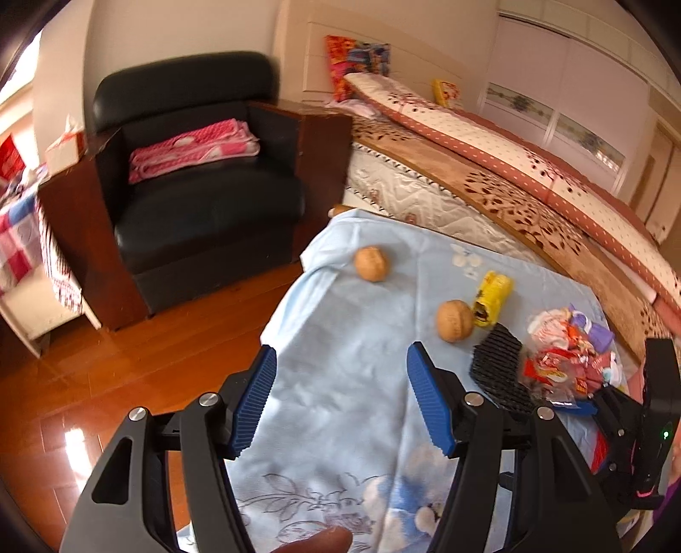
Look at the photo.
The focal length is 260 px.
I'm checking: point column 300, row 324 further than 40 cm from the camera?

nope

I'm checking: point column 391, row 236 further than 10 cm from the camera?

yep

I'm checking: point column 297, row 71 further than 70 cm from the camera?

yep

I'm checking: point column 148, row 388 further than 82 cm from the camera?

nope

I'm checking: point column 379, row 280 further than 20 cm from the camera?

yep

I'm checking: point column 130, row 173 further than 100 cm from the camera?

nope

